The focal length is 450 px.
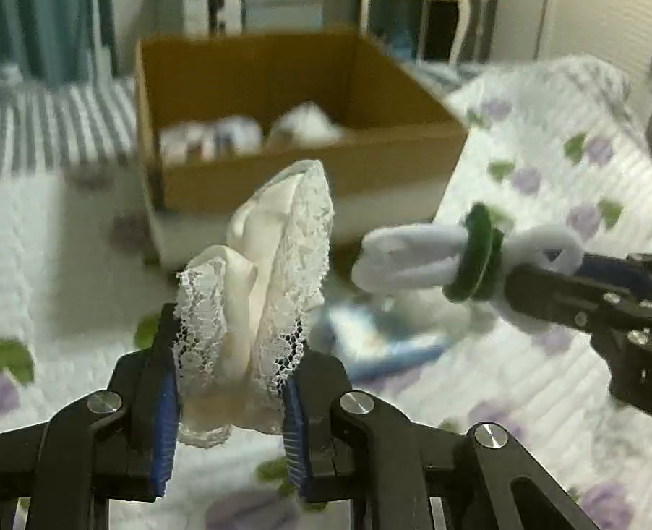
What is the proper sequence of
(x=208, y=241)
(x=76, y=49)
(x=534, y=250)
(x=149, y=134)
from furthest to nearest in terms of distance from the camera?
(x=76, y=49), (x=208, y=241), (x=149, y=134), (x=534, y=250)

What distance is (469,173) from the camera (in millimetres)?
448

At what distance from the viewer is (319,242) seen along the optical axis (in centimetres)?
10.6

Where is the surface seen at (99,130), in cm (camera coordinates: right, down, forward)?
(-22.6, -13.4, 39.3)

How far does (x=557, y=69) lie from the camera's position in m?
0.51

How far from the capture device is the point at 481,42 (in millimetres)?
2333

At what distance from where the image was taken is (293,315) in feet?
0.31

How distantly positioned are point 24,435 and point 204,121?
37.5cm

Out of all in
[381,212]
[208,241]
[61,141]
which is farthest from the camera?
[61,141]

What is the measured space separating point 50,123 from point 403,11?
8.000 feet

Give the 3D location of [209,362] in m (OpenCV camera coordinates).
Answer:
(-0.024, 0.021, 0.093)

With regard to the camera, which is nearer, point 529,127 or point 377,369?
point 377,369

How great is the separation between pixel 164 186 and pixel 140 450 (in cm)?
17.9

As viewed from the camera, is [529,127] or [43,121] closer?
[43,121]

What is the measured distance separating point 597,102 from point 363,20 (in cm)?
171.4

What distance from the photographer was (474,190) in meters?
0.43

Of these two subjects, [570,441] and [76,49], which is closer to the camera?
[570,441]

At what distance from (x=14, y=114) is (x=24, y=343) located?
32.5cm

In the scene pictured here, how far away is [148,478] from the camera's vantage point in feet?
0.20

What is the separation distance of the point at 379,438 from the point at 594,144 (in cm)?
51.9

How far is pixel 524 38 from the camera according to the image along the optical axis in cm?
227.9

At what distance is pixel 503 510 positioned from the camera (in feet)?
0.18

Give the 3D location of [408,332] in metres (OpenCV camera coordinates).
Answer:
(0.054, 0.044, 0.283)
